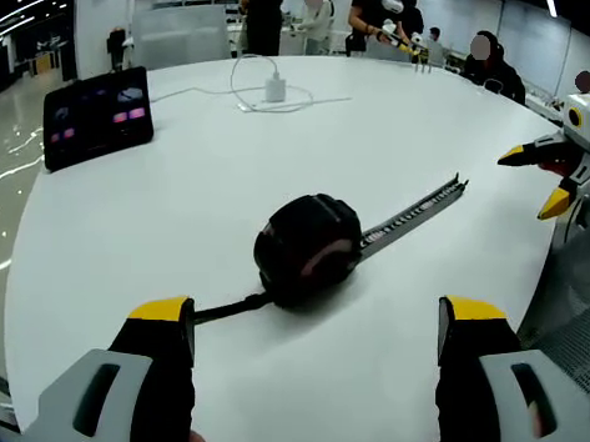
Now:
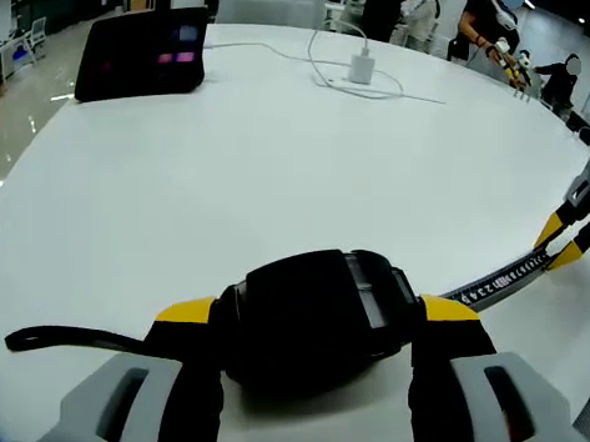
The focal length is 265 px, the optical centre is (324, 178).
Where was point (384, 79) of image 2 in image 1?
[296, 92]
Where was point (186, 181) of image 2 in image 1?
[181, 207]
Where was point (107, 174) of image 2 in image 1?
[113, 221]
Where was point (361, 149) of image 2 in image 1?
[294, 152]
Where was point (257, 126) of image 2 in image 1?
[213, 156]
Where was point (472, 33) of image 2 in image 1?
[360, 24]
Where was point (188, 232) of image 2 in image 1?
[200, 238]
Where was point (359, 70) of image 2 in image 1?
[274, 91]
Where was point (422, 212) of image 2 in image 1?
[350, 182]
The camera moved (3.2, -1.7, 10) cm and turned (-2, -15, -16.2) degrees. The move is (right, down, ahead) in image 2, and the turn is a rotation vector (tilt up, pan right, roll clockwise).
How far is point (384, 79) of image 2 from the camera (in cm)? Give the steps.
Match in image 1: (296, 92)
Lens distortion: too large to triangulate
Depth by eye: about 56.7 cm
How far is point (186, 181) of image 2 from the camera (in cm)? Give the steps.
Match in image 1: (181, 207)
Lens distortion: too large to triangulate
Depth by eye: about 22.1 cm
